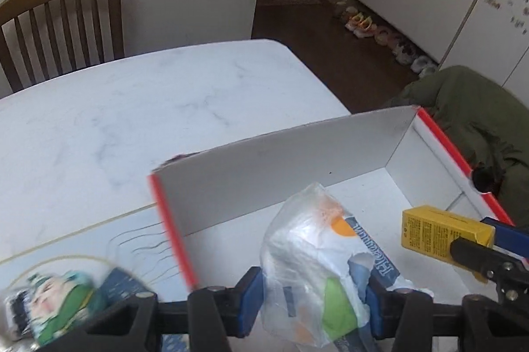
Would you say the white plastic packet located at [316, 263] is wider than 0.07m?
No.
Along the viewing direction, how far away is the yellow carton?
0.237m.
How far away does the box located at [384, 162] sit from the point where this was shot?
0.404m.
What's the biggest dimension of the white plastic packet located at [316, 263]?
0.071m.
Between the yellow carton located at [430, 229] and the white plastic packet located at [316, 263], what's the distance?
0.141m.
